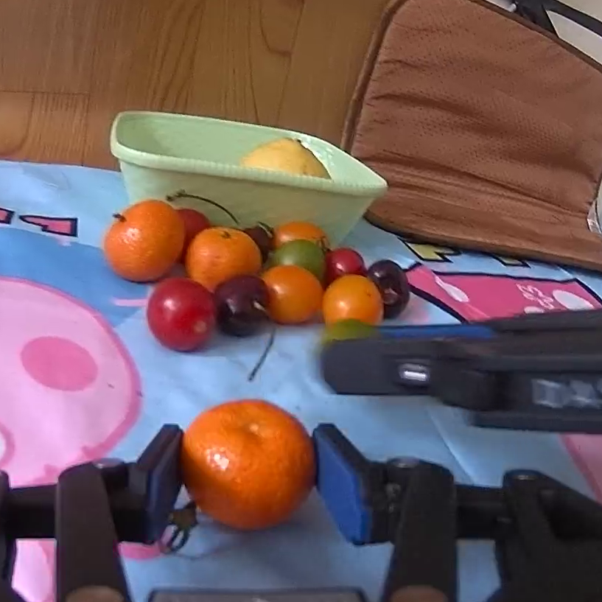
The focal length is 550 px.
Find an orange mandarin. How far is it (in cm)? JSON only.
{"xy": [246, 463], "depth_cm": 12.9}
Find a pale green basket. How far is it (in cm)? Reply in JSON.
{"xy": [168, 164], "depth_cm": 27.7}
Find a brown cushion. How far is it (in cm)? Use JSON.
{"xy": [485, 121], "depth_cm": 50.8}
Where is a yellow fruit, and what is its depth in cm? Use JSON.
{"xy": [287, 159], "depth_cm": 31.8}
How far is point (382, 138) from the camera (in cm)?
49.6
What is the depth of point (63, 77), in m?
0.422
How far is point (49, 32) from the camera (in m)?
0.394
